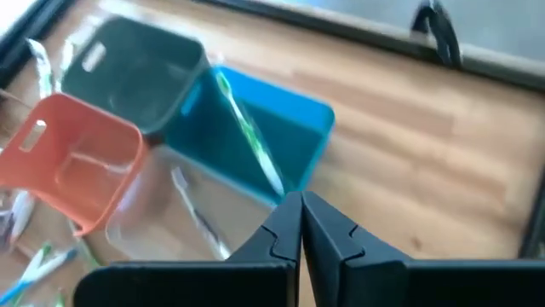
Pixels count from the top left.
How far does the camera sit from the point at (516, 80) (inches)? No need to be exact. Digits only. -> 13
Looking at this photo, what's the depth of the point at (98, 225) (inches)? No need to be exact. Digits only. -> 12
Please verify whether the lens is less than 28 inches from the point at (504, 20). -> Yes
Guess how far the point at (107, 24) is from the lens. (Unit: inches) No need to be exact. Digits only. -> 16
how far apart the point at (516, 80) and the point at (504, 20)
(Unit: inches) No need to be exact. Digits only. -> 4
